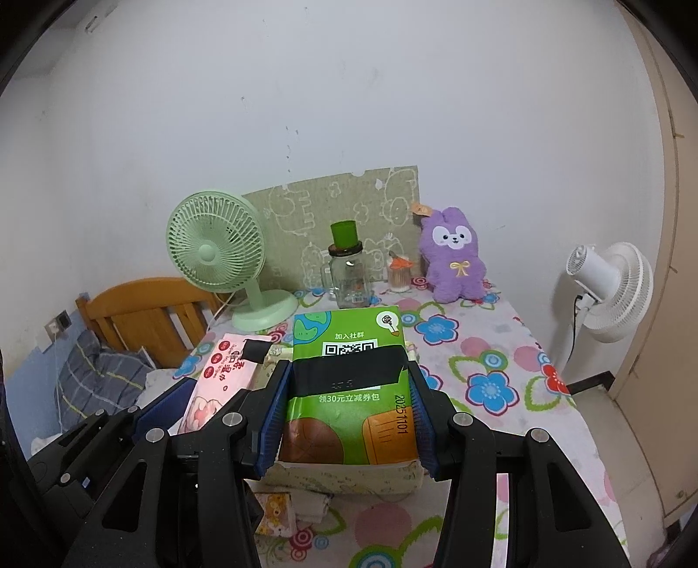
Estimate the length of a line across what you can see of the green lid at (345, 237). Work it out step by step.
Actual span: about 5.6 cm
Opposite edges: (342, 221), (347, 248)
Span in pixels = sqrt((347 - 342)^2 + (248 - 221)^2) = 27 px
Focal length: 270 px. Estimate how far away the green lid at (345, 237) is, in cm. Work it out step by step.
Depth = focal length * actual span / span in pixels = 270 * 5.6 / 27 = 56.0 cm
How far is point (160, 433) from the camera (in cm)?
6.3
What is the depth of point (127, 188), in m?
0.605
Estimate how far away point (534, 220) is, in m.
0.587
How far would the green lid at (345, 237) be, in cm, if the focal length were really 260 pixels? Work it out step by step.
Depth = focal length * actual span / span in pixels = 260 * 5.6 / 27 = 53.9 cm
